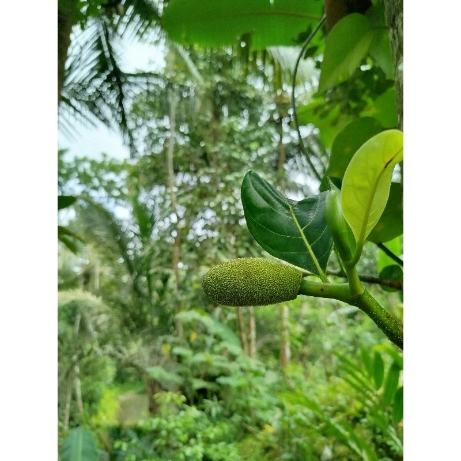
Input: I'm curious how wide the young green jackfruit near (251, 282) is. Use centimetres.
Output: 3.8 centimetres
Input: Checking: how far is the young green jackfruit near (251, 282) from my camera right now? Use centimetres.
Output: 56.2 centimetres
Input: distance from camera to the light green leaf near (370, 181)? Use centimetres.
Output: 56.1 centimetres
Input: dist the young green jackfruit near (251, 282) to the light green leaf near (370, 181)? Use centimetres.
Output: 12.4 centimetres
